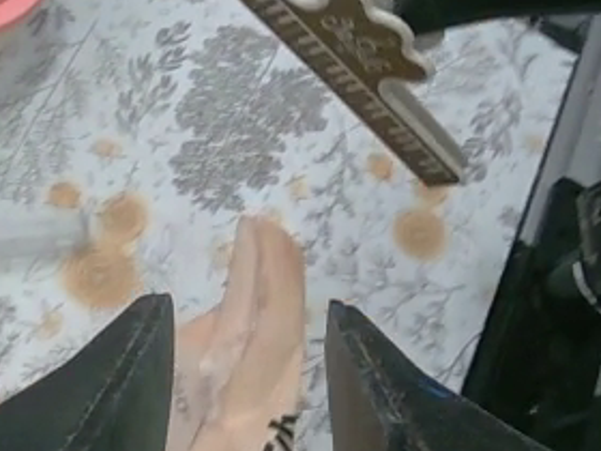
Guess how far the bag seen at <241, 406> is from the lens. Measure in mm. 330
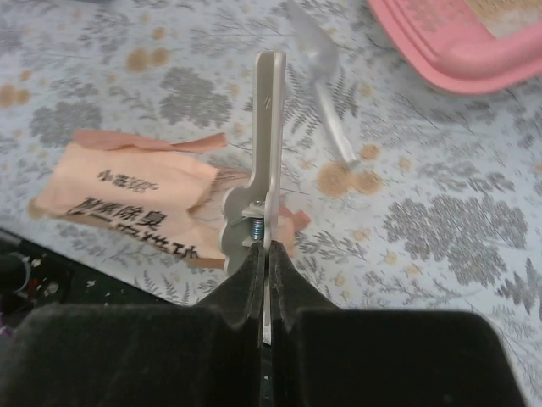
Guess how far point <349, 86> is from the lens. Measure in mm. 434
